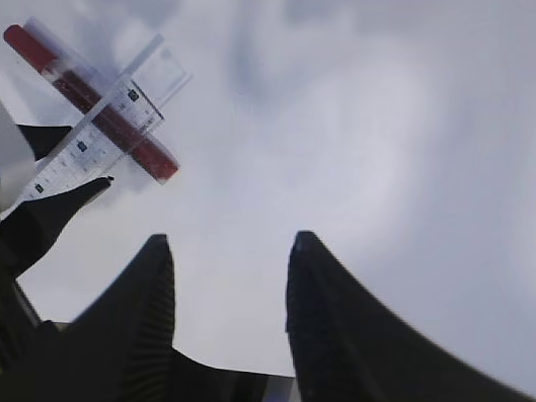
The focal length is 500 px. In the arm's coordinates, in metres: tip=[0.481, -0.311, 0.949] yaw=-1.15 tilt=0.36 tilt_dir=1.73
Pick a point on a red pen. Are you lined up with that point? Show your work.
Red pen: at (150, 154)
Spot straight below the gripper: (322, 99)
Gap right in the picture ≈ -0.096 m
Gap up in the picture ≈ -0.037 m
Picture right, in the arm's axes = (cos(yaw), sin(yaw)) = (cos(-1.15), sin(-1.15)) = (0.408, -0.913)
Picture up, in the arm's axes = (-sin(yaw), cos(yaw)) = (0.913, 0.408)
Move = gap right × picture right + gap up × picture up = -0.096 × (0.408, -0.913) + (-0.037) × (0.913, 0.408) = (-0.073, 0.073) m
New position = tip + move = (0.481, -0.311) + (-0.073, 0.073) = (0.408, -0.238) m
Distance to move = √((-0.073)² + 0.073²) = 0.103 m
Lined up (within 0.02 m)? 0.103 ≥ 0.02, so no
